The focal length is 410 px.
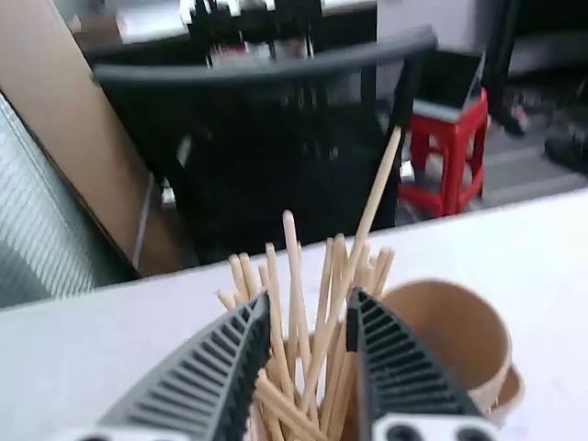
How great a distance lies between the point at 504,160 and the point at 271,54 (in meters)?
1.224

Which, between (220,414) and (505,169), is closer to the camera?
(220,414)

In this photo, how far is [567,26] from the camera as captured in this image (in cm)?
217.7

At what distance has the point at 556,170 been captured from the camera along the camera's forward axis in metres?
1.811

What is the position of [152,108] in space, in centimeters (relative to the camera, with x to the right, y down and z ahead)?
(-21.8, -17.4, 63.7)

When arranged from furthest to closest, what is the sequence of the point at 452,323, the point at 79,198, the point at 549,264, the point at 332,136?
the point at 79,198 → the point at 332,136 → the point at 549,264 → the point at 452,323

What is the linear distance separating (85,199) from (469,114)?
1.209 m

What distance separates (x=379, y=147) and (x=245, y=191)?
0.853 feet

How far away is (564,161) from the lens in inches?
72.25

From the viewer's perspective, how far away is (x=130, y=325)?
0.481 metres

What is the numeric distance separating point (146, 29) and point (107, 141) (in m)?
0.425

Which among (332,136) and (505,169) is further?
(505,169)

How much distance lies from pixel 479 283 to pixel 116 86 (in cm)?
53.9

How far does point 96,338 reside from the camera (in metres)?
0.476

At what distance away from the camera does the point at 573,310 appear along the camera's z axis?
1.343 feet

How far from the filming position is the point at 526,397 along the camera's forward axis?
0.354 meters

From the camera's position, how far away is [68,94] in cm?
112.8

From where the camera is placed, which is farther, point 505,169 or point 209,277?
point 505,169

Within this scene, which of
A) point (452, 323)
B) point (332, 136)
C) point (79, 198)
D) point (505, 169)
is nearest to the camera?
point (452, 323)

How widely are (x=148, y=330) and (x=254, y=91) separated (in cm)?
36.4

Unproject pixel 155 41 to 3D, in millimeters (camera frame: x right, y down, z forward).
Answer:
(-451, -586, 1351)

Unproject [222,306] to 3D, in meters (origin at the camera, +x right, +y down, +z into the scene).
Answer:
(-0.083, 0.097, 0.480)

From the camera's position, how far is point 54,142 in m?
1.023
